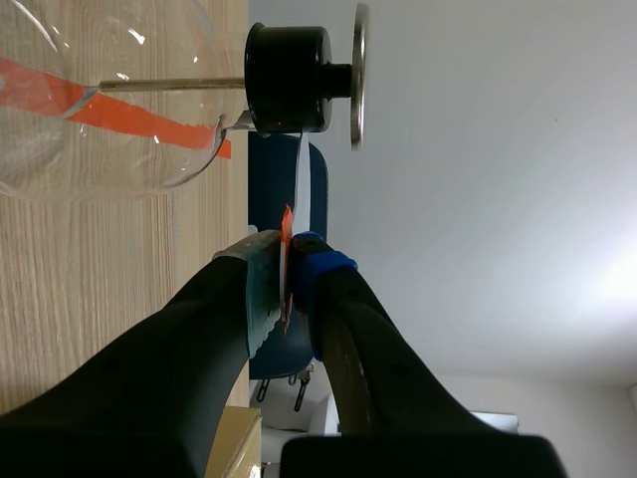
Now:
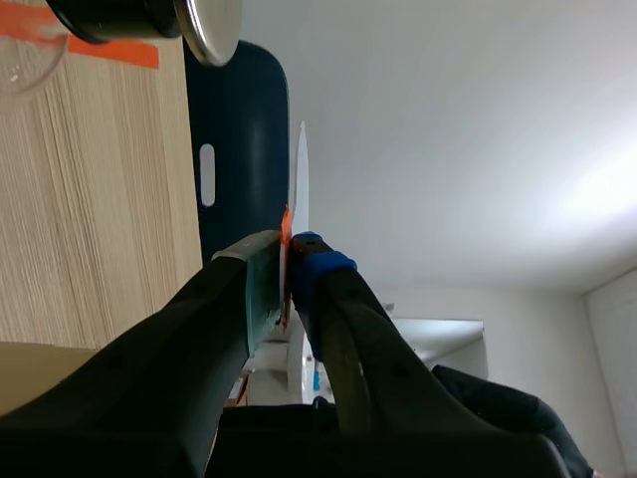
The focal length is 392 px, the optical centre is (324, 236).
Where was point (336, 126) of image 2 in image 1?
[367, 210]
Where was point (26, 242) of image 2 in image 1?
[128, 300]
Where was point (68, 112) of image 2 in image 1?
[168, 191]
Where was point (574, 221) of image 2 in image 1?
[607, 306]
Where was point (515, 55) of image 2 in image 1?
[534, 147]
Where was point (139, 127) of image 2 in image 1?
[213, 206]
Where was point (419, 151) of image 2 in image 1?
[446, 235]
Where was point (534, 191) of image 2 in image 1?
[563, 275]
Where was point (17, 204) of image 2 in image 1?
[127, 266]
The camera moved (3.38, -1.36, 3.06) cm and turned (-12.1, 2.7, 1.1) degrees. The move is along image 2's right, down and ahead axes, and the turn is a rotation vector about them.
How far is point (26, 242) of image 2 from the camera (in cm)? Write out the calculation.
Same point in image 1: (128, 300)
Lens distortion: small
Corrected for the turn = (128, 300) rotated by (12.1, -2.7, -1.1) degrees = (108, 221)
Parallax in x = 108 − 26 = 82 px
Pixels from centre = 108 − 324 = -216 px
Depth = (focal length × move right − pixels from centre × move ahead) ÷ parallax = (392 × 3.38 − (-216) × 3.06) ÷ 82 = (1324.96 − (-660.96)) ÷ 82 = 1985.92 ÷ 82 = 24.2 cm
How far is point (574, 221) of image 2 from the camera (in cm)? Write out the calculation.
Same point in image 1: (607, 306)
Lens distortion: small
Corrected for the turn = (607, 306) rotated by (12.1, -2.7, -1.1) degrees = (577, 217)
Parallax in y = 217 − 221 = -4 px, too small to triangulate
Depth ≈ 156.2 cm
